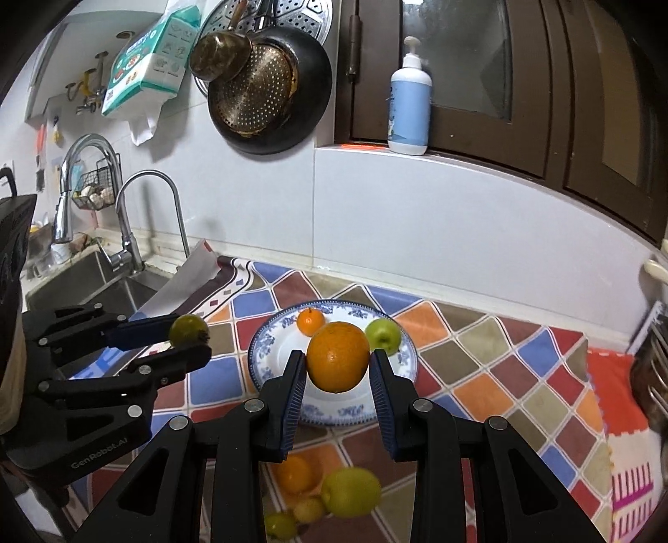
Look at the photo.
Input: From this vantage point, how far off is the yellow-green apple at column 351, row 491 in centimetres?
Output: 15.2 centimetres
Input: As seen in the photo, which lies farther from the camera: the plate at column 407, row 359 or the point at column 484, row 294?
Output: the point at column 484, row 294
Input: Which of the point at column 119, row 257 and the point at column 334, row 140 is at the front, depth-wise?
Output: the point at column 334, row 140
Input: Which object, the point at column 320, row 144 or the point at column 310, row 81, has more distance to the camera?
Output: the point at column 320, row 144
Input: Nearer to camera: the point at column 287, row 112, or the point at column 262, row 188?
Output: the point at column 287, row 112
